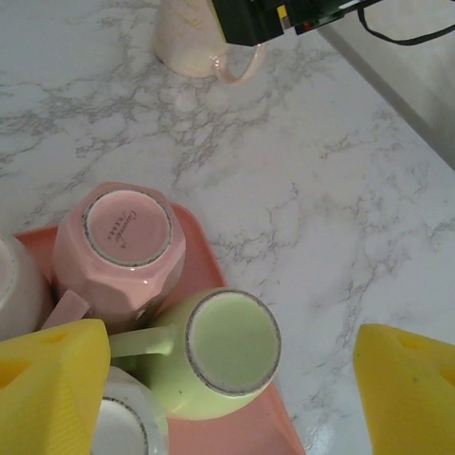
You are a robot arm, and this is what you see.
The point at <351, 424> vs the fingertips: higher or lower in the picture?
lower

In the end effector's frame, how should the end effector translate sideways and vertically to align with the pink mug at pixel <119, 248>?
left 2.3 in, then down 1.3 in

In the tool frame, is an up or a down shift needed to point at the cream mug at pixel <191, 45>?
up

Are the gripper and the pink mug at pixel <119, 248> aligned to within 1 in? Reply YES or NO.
NO

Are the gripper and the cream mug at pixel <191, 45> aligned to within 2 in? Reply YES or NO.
NO

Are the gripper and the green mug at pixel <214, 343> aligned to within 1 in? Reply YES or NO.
NO

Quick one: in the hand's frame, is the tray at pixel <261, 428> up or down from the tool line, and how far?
down 8.1 in

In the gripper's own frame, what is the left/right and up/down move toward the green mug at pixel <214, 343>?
left 0.4 in, then down 3.1 in

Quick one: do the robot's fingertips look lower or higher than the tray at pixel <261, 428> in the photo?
higher

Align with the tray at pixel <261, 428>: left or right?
right

